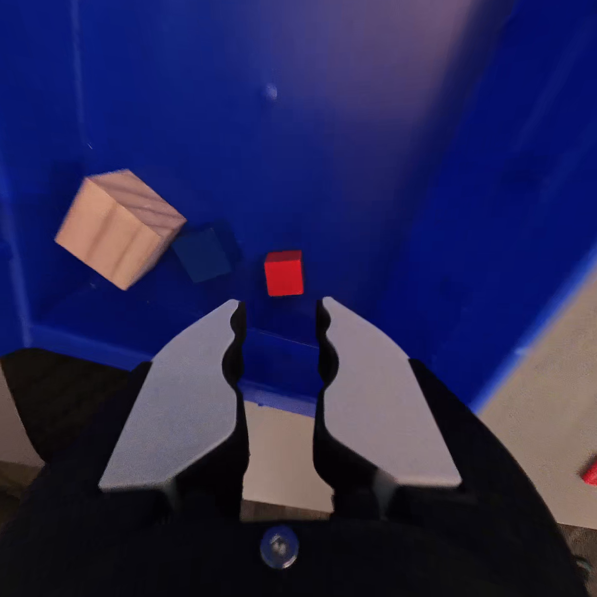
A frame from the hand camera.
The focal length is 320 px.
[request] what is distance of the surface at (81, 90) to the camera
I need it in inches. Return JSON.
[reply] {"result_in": 6}
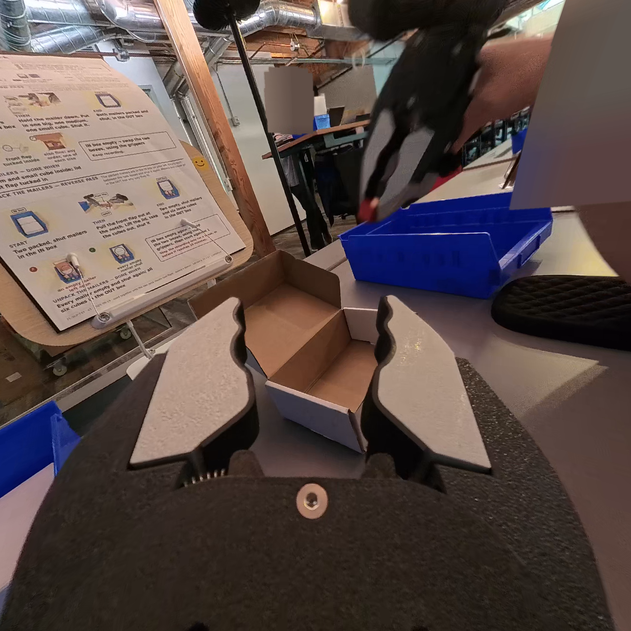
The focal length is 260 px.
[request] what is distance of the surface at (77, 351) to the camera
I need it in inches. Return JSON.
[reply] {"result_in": 114}
